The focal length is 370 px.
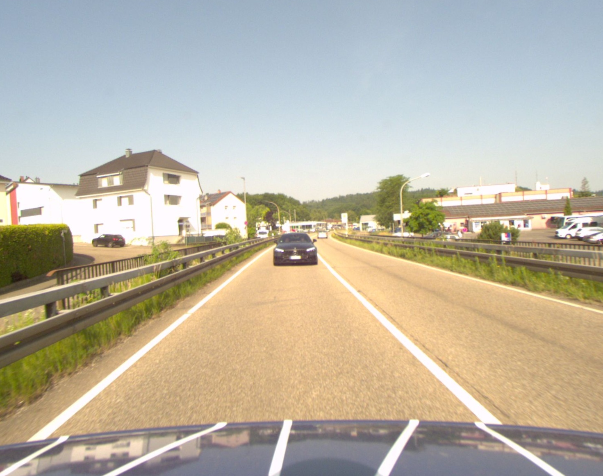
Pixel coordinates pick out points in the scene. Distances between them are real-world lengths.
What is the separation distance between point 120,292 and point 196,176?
160ft

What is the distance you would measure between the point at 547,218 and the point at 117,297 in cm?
8998

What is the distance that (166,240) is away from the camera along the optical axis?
4772cm

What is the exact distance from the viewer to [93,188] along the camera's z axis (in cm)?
4840

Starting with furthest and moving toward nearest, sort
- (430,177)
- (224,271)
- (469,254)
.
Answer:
(430,177) → (224,271) → (469,254)

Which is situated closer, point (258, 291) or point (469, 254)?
point (258, 291)

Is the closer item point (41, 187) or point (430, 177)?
point (430, 177)

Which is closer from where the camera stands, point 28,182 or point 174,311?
point 174,311

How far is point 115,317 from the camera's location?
220 inches

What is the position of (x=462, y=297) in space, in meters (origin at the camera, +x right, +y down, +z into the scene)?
(4.15, 1.53, 9.86)

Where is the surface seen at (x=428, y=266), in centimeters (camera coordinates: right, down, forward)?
(520, 115, 1553)

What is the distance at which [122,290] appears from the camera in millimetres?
6486

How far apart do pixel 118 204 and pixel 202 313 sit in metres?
44.9

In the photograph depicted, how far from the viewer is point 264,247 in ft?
103

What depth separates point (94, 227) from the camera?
4875cm

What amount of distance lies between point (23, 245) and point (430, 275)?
21518mm

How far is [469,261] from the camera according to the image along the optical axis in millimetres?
12494

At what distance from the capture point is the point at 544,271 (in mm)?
9879

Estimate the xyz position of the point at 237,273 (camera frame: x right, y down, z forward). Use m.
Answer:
(-2.50, 1.39, 14.38)

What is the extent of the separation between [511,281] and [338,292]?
176 inches

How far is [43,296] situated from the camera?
61.3 ft

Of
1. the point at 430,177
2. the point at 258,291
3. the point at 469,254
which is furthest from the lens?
the point at 430,177

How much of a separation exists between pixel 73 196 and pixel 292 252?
5456 centimetres
